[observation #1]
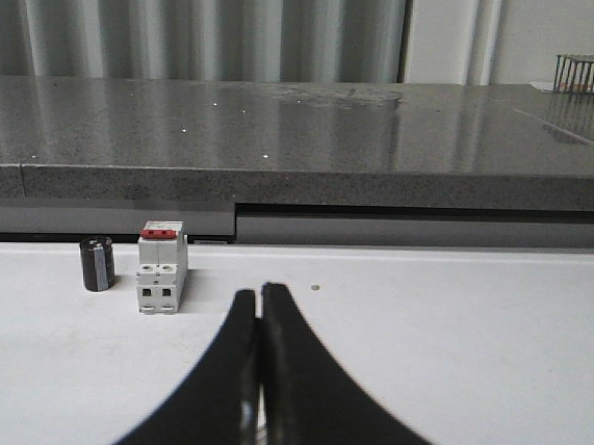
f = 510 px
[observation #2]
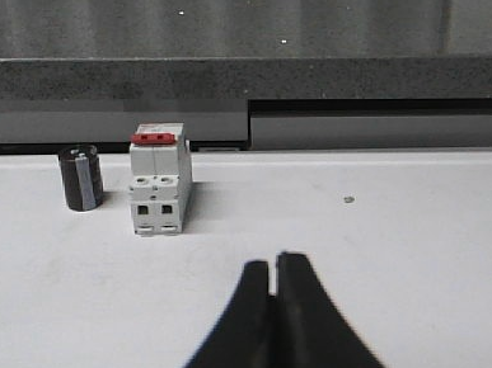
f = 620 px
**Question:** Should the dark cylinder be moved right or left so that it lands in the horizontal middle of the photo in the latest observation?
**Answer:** Right.

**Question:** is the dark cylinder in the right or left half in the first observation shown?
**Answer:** Left.

